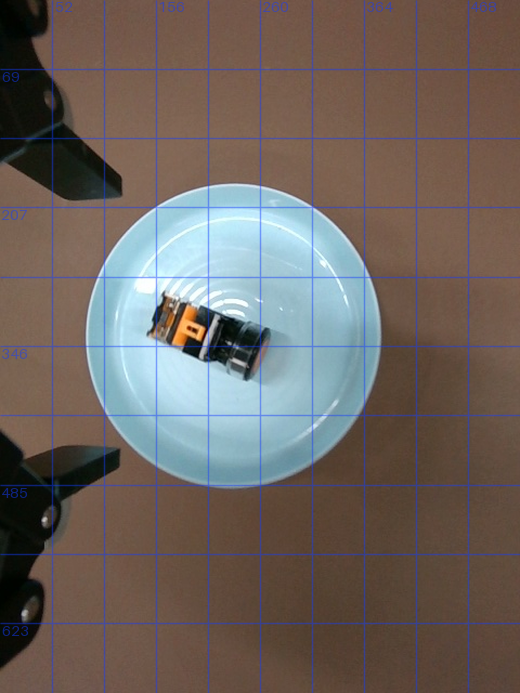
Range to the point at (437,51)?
25.3 cm
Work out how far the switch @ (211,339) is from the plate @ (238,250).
6.6 cm
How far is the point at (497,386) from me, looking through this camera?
24.5 cm
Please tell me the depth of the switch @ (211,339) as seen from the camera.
23.9 cm
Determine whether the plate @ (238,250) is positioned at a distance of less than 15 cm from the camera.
Nope
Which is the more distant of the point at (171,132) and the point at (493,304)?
The point at (171,132)
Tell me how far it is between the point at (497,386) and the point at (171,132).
26.5 cm
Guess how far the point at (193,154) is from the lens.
28.1 cm
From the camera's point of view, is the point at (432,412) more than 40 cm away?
Nope
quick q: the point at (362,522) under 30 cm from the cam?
Yep
